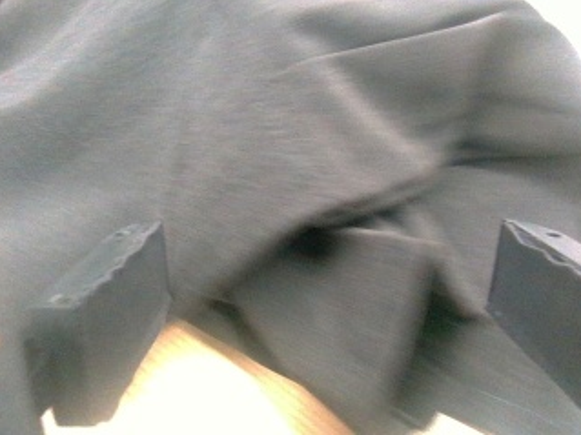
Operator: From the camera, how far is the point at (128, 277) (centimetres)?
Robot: Around 7.6 cm.
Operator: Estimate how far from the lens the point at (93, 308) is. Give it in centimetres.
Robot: 6.5 cm.
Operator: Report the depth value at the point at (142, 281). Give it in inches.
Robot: I'd estimate 3.2 in.
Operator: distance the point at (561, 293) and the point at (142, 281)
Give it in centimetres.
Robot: That's roughly 8.1 cm.
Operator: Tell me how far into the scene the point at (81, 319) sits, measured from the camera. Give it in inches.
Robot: It's about 2.4 in away.
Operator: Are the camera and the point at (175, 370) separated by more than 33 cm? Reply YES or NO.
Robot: NO
